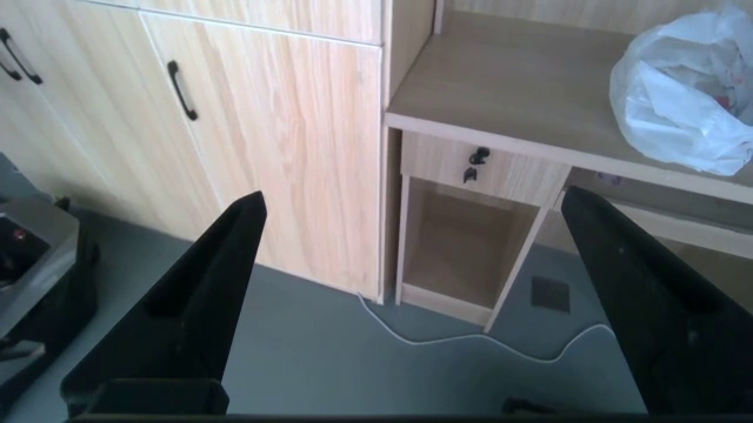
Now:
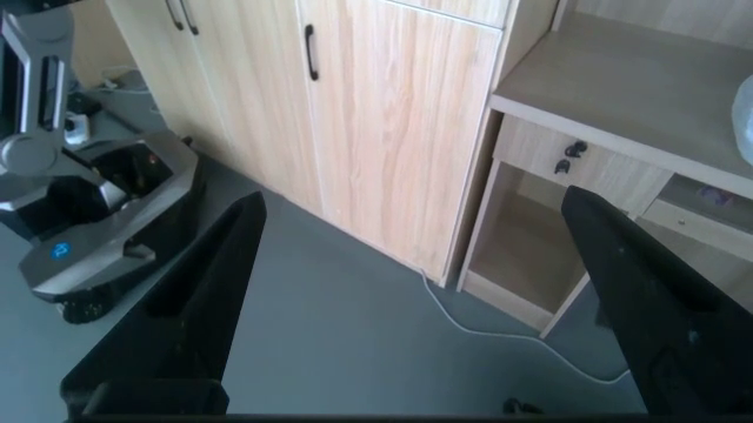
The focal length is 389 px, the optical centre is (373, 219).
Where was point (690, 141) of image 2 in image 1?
[580, 133]
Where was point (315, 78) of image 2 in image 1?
[194, 117]
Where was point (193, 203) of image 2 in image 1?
[84, 273]
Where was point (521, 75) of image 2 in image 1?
[412, 87]
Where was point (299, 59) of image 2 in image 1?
[170, 98]
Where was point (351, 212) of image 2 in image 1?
[269, 248]
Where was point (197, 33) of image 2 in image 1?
[40, 82]
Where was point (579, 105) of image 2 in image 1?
[473, 110]
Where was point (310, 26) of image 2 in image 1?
[172, 63]
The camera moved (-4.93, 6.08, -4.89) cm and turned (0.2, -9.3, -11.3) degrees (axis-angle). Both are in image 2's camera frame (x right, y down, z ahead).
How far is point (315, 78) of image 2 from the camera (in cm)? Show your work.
In image 1: (194, 117)
Lens distortion: small
Corrected for the turn = (194, 117) rotated by (-0.2, 9.3, 11.3) degrees = (287, 99)
Disparity in x = 287 - 315 = -28 px
Pixels from centre = 287 - 373 = -86 px
Depth = (focal length * move right - pixels from centre * move ahead) / disparity = (389 * (-4.93) - (-86) * (-4.89)) / (-28) = (-1917.77 - 420.54) / (-28) = -2338.31 / (-28) = 83.5 cm
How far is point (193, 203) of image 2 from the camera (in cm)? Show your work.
In image 1: (84, 273)
Lens distortion: small
Corrected for the turn = (84, 273) rotated by (-0.2, 9.3, 11.3) degrees = (167, 223)
Disparity in x = 167 - 193 = -26 px
Pixels from centre = 167 - 373 = -206 px
Depth = (focal length * move right - pixels from centre * move ahead) / disparity = (389 * (-4.93) - (-206) * (-4.89)) / (-26) = (-1917.77 - 1007.34) / (-26) = -2925.11 / (-26) = 112.5 cm
